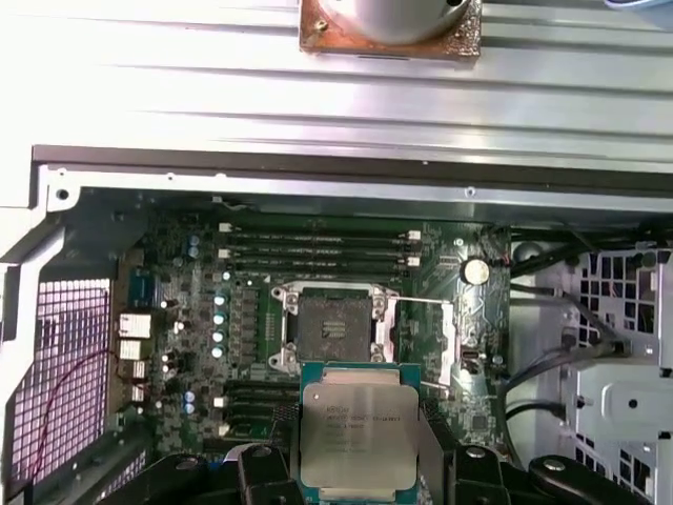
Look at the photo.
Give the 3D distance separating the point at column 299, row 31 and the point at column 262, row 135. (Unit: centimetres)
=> 9.5 centimetres
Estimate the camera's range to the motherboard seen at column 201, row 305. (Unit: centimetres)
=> 33.7 centimetres
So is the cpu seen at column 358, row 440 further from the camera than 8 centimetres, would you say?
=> yep
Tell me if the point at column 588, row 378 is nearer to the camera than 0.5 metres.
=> yep
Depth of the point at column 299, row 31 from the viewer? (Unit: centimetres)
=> 35.8 centimetres
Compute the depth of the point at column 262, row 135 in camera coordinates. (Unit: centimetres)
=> 36.3 centimetres
